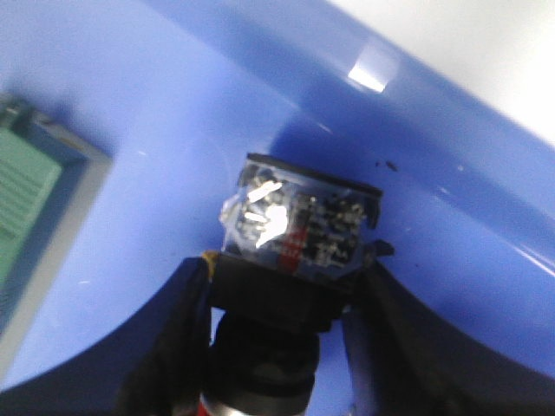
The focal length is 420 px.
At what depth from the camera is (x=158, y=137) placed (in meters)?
0.15

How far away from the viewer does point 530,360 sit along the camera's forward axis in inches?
5.60

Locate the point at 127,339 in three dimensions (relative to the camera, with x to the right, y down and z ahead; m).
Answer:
(-0.027, 0.027, 0.076)

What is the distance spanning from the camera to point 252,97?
143mm

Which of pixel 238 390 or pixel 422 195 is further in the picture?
pixel 422 195

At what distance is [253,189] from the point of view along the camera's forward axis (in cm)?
10.8

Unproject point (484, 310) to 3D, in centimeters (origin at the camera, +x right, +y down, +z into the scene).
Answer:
(6.8, 4.0, 14.2)

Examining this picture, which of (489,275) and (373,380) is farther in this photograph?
(489,275)

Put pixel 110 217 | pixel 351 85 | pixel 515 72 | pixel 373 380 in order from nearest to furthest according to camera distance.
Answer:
pixel 373 380
pixel 351 85
pixel 515 72
pixel 110 217

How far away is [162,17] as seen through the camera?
5.68 inches

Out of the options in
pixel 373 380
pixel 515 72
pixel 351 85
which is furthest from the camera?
pixel 515 72

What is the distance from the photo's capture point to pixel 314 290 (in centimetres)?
10.5

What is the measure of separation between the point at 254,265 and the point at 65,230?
0.268ft

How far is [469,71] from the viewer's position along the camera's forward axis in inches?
5.41

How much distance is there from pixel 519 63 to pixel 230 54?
0.300 feet

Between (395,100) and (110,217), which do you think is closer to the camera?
(395,100)

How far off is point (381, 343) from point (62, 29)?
145 millimetres

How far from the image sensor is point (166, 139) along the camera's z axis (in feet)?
0.49

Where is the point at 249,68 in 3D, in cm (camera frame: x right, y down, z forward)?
(-0.9, -4.0, 14.0)

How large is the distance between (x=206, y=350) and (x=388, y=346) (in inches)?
2.06

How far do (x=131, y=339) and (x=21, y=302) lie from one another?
4.03 inches

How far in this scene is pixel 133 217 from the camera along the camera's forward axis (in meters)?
0.15

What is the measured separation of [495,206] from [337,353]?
0.07 m
